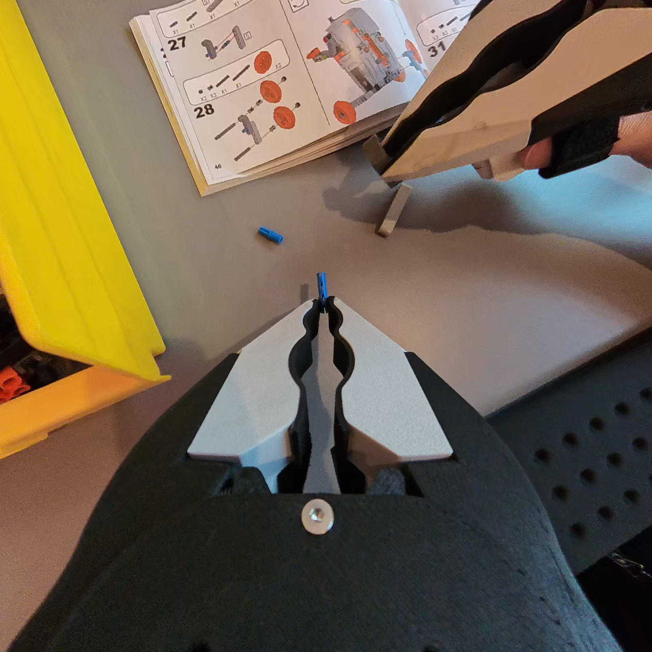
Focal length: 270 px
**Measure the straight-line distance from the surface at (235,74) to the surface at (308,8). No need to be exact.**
0.06 m

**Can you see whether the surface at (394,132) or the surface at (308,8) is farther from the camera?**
the surface at (308,8)

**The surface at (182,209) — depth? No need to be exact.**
0.18 m

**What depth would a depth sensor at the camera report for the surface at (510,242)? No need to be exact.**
0.20 m

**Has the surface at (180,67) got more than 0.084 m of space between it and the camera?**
yes

